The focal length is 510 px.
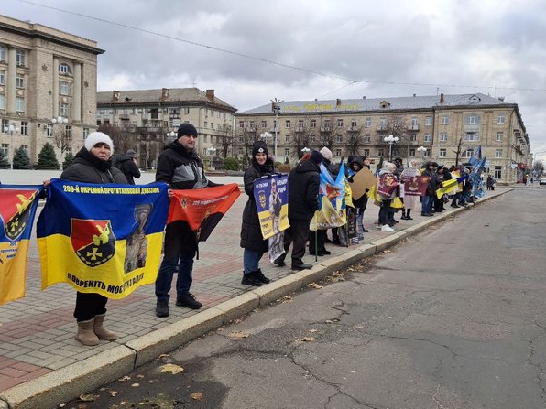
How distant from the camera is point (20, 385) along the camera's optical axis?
3671mm

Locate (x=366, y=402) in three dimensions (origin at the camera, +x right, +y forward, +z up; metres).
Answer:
(0.72, 3.94, -1.52)

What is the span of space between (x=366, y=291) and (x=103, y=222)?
4411 millimetres

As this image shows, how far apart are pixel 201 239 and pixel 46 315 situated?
188 centimetres

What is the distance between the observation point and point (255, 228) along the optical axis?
7.27 m

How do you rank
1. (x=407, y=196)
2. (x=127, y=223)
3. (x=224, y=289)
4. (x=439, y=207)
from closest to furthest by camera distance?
1. (x=127, y=223)
2. (x=224, y=289)
3. (x=407, y=196)
4. (x=439, y=207)

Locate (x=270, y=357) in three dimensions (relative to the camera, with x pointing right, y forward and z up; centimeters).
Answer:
(-2, 488, -146)

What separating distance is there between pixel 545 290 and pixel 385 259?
3340mm

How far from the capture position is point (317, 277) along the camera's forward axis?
831 centimetres

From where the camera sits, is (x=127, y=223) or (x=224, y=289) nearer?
(x=127, y=223)

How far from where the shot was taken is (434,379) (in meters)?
4.39

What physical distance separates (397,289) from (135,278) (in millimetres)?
4313

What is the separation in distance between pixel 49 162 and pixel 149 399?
2716 inches

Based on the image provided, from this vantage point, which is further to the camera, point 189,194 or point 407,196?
point 407,196

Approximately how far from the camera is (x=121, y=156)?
9.32 meters

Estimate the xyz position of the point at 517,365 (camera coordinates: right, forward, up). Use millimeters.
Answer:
(2232, 4742, -1476)

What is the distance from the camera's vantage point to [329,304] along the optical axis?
692 centimetres

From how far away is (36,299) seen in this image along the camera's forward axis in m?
6.05

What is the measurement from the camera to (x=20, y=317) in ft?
17.6

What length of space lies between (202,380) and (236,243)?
6645 mm

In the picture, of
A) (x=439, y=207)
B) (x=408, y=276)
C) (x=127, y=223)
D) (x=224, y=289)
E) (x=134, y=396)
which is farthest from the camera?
(x=439, y=207)

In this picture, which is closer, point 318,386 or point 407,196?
point 318,386

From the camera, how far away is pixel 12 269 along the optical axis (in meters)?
4.02
